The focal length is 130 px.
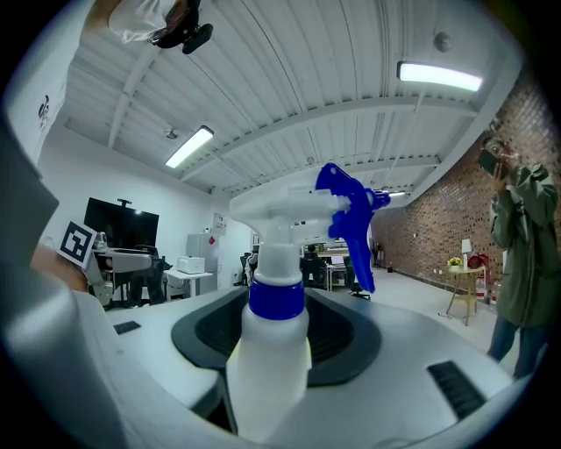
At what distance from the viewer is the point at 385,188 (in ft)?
10.569

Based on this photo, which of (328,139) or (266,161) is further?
(266,161)

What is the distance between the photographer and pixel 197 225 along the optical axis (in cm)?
298.7

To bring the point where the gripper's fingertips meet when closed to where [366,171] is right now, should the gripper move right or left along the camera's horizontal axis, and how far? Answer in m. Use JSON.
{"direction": "right", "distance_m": 1.913}

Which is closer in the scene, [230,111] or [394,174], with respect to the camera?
[230,111]

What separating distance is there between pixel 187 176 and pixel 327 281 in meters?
4.197

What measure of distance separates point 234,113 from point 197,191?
226.9 cm

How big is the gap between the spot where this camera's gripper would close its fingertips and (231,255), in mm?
3999

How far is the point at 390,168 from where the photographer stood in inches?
83.61

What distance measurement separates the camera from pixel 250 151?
2206 mm

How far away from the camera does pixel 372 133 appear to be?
1622 millimetres

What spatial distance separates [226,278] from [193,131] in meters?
3.527

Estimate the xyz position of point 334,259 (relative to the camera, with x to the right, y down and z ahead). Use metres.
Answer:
(1.534, 0.948, 3.282)

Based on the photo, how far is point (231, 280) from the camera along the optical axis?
3.656 metres

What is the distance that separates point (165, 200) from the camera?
2333 millimetres

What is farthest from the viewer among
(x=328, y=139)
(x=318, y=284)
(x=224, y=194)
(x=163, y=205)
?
(x=224, y=194)

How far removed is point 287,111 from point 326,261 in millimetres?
3446

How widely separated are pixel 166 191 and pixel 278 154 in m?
2.505

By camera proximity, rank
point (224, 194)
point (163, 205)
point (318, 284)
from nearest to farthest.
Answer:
1. point (163, 205)
2. point (318, 284)
3. point (224, 194)

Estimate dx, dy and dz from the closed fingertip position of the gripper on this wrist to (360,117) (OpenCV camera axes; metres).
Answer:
(1.204, -1.568, 1.282)

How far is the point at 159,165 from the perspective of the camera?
2213mm

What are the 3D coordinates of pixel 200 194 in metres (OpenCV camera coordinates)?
(-1.980, -0.759, 3.121)

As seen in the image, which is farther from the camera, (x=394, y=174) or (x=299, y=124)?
(x=394, y=174)

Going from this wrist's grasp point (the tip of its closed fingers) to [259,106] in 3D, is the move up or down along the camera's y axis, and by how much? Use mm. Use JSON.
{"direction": "up", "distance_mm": 1570}

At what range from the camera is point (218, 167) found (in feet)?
8.458

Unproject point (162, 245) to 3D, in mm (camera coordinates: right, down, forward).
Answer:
(-2358, 467, 2220)

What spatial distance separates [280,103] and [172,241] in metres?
3.191
